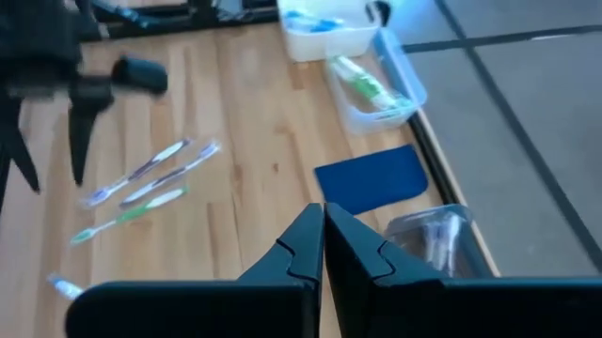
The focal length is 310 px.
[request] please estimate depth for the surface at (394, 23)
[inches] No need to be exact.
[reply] 77 inches
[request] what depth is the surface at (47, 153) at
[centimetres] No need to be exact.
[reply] 53 centimetres
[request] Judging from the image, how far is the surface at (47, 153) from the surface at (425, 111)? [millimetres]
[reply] 1621 millimetres
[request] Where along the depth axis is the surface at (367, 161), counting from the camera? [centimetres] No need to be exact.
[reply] 57 centimetres
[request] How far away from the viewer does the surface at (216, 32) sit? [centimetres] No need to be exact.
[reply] 69 centimetres
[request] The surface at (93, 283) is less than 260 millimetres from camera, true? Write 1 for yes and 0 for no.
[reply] 0
